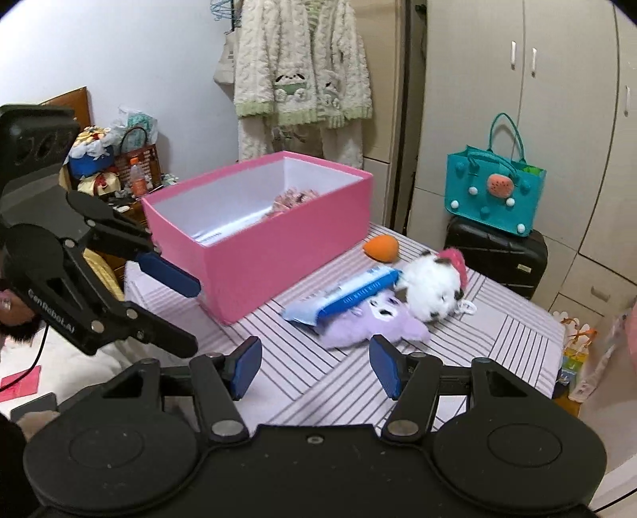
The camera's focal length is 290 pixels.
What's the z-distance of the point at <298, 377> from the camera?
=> 28.1 cm
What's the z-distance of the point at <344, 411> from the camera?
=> 25.1 cm
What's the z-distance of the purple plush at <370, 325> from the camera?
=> 29.6 cm
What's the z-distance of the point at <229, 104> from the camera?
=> 137.5 cm
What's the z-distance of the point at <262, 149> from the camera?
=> 102.0 cm
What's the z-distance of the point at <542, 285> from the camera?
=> 90.6 cm
